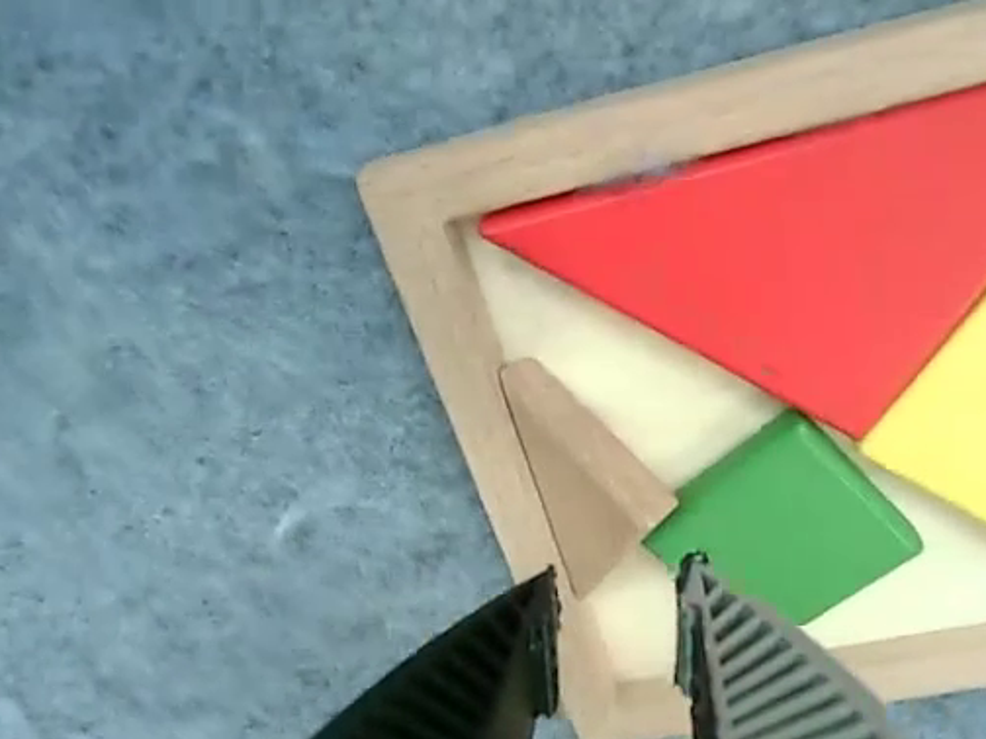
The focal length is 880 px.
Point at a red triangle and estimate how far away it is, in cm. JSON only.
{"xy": [814, 259], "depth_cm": 12.7}
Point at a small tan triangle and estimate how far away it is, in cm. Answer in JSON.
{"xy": [601, 497], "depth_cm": 15.0}
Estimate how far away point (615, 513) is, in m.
0.15
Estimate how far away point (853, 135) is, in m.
0.12
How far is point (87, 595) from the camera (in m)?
0.18
